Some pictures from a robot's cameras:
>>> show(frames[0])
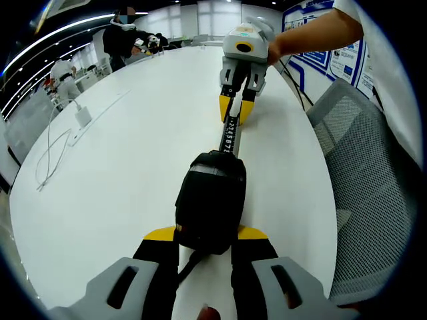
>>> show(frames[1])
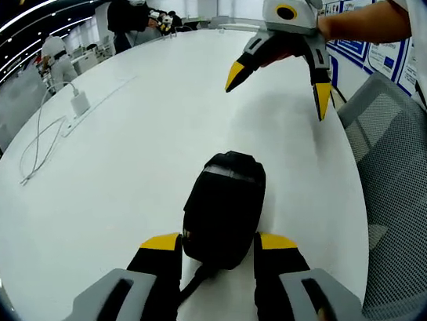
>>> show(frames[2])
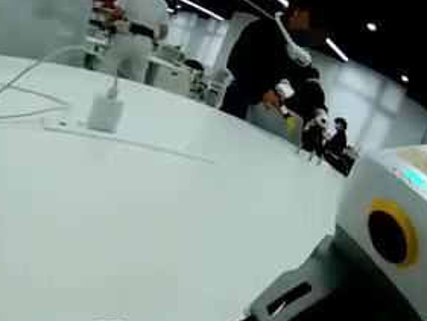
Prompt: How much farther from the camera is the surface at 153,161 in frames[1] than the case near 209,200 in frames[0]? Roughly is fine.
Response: 132 millimeters

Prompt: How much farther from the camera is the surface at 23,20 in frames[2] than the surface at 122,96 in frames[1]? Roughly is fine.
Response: 513 millimeters

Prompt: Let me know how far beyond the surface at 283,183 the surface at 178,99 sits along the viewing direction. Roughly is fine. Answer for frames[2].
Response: around 383 millimeters

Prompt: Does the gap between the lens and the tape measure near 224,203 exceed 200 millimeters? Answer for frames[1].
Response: no

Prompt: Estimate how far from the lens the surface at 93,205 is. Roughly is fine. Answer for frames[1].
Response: around 168 millimeters

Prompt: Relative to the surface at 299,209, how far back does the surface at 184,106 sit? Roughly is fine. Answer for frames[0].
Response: around 146 millimeters

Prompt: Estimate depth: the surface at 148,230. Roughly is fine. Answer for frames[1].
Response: around 154 millimeters

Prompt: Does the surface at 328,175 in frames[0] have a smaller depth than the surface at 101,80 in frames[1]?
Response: yes

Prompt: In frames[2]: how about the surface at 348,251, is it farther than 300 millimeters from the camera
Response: no

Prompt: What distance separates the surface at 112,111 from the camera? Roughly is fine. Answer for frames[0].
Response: around 315 millimeters

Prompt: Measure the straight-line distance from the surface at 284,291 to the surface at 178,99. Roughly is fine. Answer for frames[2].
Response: around 984 millimeters

